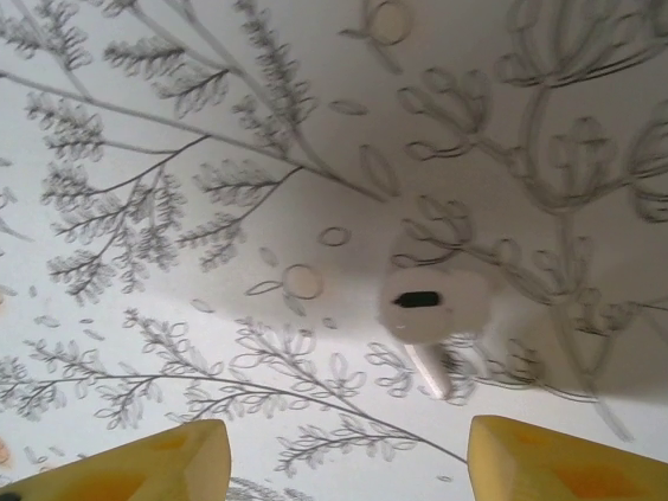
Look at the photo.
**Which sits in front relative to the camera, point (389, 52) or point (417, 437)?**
Point (389, 52).

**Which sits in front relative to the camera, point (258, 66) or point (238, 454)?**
Point (258, 66).

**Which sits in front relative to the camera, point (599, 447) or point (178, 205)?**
Point (599, 447).

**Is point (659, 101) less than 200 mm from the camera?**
Yep.

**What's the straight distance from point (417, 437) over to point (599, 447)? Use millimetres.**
Approx. 50 mm.

